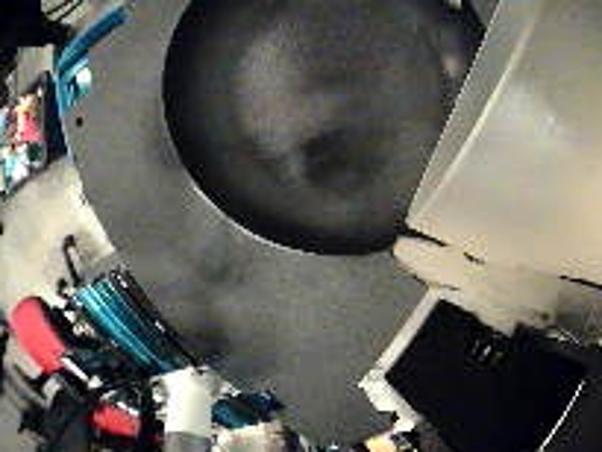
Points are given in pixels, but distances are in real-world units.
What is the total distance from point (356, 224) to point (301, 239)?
51 millimetres

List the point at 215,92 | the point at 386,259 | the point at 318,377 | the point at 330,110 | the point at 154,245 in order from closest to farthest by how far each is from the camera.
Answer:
the point at 215,92, the point at 330,110, the point at 154,245, the point at 386,259, the point at 318,377

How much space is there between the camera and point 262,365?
27.3 centimetres

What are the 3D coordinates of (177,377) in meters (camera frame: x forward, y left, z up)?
(0.392, 0.278, -0.305)

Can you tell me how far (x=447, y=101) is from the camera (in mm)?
173

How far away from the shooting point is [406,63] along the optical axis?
0.163 metres

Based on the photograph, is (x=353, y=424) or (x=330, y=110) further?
(x=353, y=424)

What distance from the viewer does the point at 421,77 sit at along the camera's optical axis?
16.7cm

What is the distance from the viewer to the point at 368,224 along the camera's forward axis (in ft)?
0.609

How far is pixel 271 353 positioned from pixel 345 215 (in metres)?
0.205

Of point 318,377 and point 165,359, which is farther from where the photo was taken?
point 165,359

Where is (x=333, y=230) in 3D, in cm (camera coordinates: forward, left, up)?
(18.5, -2.6, -0.3)

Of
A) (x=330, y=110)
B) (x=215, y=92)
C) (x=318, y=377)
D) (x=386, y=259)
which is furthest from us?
(x=318, y=377)

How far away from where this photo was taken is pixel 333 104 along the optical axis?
17.6 cm

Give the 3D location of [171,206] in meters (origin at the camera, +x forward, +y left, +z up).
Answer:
(0.196, 0.118, 0.019)

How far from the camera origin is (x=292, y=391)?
300 millimetres

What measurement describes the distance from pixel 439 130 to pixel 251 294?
25.3 cm

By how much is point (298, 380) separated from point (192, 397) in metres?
0.256

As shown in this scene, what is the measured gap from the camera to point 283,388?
295 millimetres

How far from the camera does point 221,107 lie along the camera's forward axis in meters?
0.157

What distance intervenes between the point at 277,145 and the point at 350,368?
0.317 m

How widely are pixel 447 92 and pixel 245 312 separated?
0.309 m

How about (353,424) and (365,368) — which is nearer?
(365,368)
